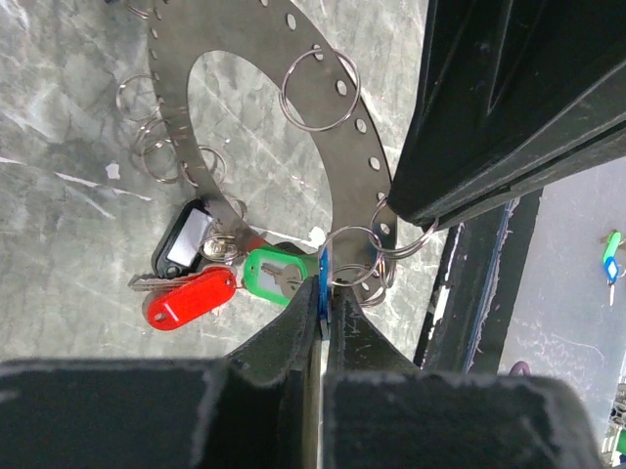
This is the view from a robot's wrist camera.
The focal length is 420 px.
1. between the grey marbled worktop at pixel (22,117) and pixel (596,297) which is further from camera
Pixel (596,297) is deeper.
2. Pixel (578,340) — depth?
The depth is 0.523 metres.
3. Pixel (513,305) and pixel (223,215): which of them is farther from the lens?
I think pixel (513,305).
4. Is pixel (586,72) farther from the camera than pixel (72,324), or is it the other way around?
pixel (72,324)
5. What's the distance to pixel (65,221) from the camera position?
About 0.203 metres from the camera.
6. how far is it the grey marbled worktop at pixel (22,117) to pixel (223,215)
It's about 0.097 metres.
